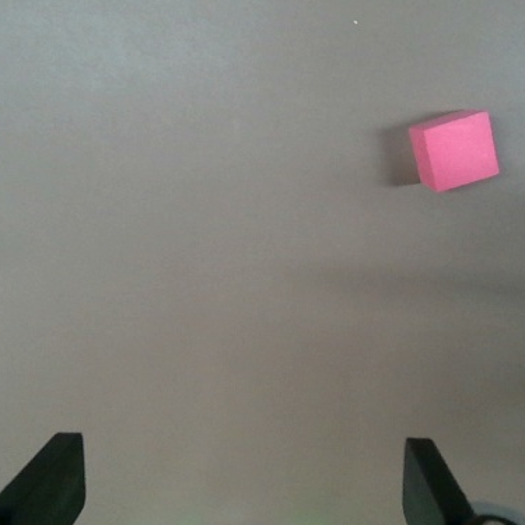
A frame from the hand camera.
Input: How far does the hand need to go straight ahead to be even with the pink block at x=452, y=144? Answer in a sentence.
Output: The forward offset of the pink block at x=452, y=144 from the gripper's fingertips along the gripper's pointing direction is 0.340 meters.
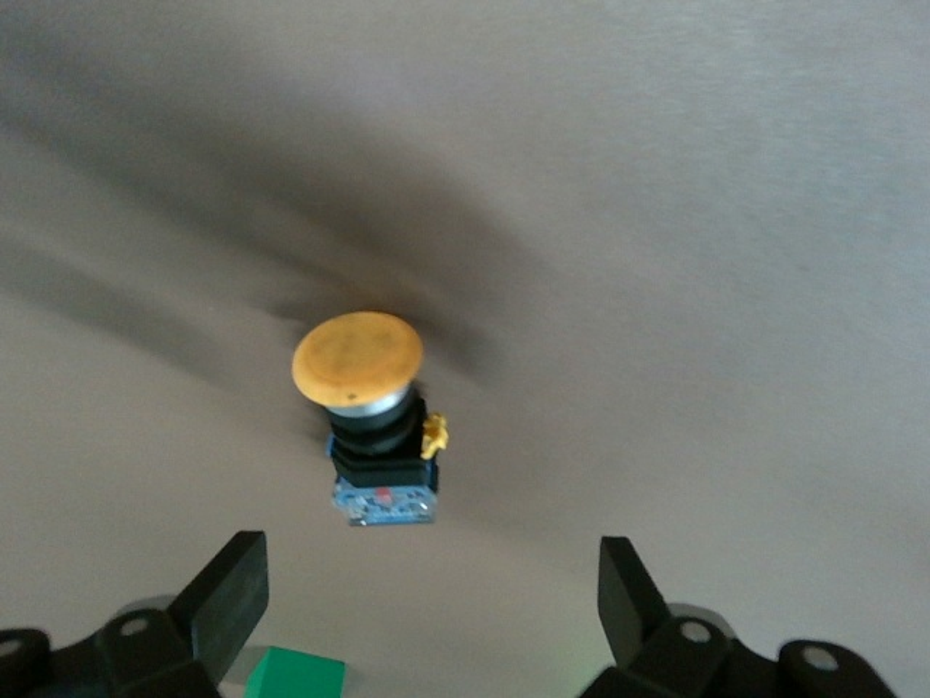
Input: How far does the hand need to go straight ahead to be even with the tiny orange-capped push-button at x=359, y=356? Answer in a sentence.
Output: The forward offset of the tiny orange-capped push-button at x=359, y=356 from the gripper's fingertips along the gripper's pointing direction is 0.007 meters.
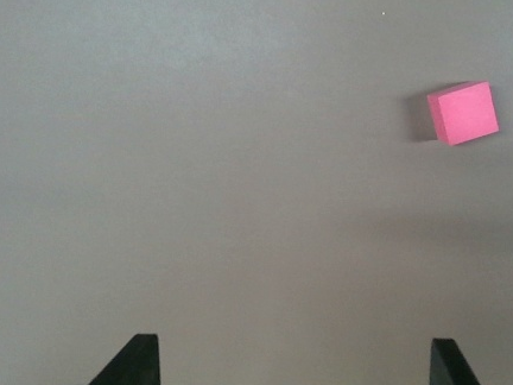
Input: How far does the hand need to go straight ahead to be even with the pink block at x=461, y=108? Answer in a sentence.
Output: The forward offset of the pink block at x=461, y=108 from the gripper's fingertips along the gripper's pointing direction is 0.375 meters.
